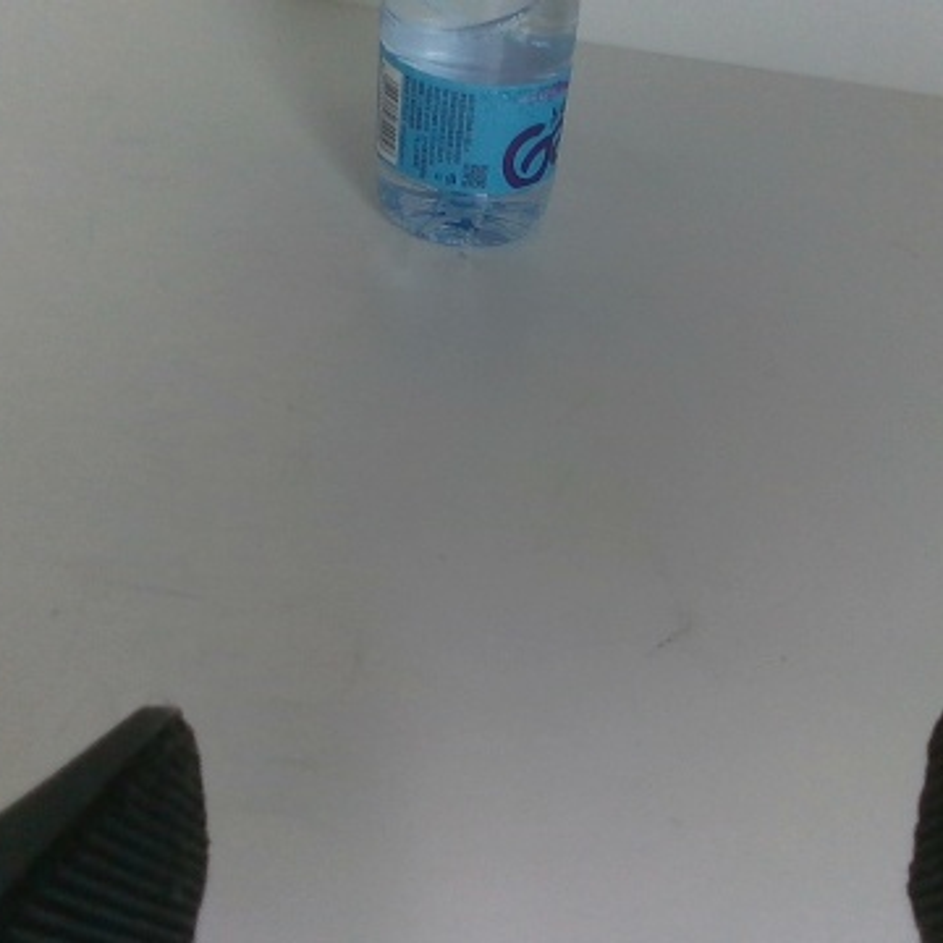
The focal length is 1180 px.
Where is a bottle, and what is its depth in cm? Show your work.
Pixel: (472, 66)
Edge pixels: (378, 123), (561, 123)
Apparent span = 561 - 378 = 183 px
Physical span ~ 6.3 cm
Depth = focal length * physical span / apparent span = 1180 * 6.3 / 183 = 40.6 cm
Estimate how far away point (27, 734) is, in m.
0.254
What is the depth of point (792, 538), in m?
0.338
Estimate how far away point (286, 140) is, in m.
0.491
